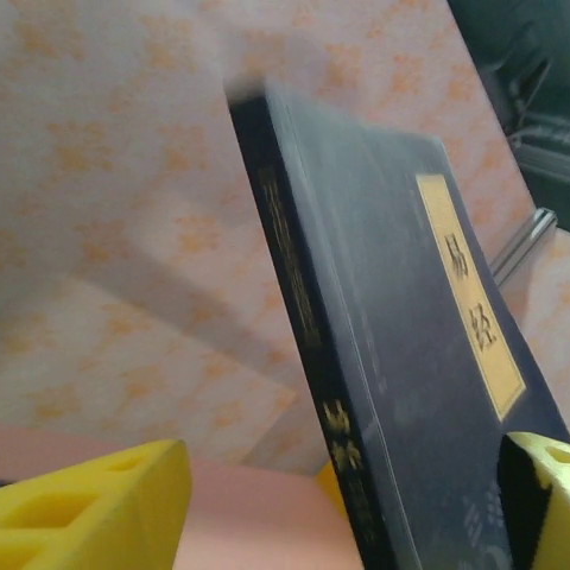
With the camera held level facing south, which way from centre lies the book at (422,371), east or west?
West
Which way should the book slide to reach the farther side edge of the photo, right or left?
Left
